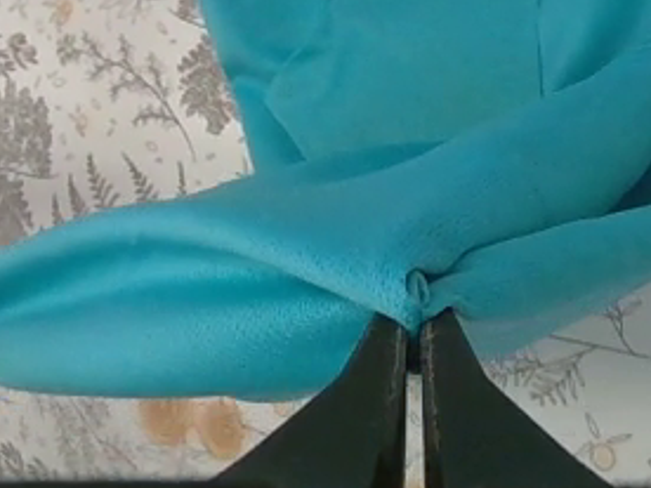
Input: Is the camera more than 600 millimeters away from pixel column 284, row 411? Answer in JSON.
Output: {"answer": false}
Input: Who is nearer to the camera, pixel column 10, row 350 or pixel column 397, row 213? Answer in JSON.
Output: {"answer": "pixel column 397, row 213"}
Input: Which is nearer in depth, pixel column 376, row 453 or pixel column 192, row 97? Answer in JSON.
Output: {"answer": "pixel column 376, row 453"}
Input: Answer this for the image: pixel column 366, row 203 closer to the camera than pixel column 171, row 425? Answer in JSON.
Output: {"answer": true}
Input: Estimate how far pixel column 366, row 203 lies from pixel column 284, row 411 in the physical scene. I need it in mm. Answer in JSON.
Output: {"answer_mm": 266}
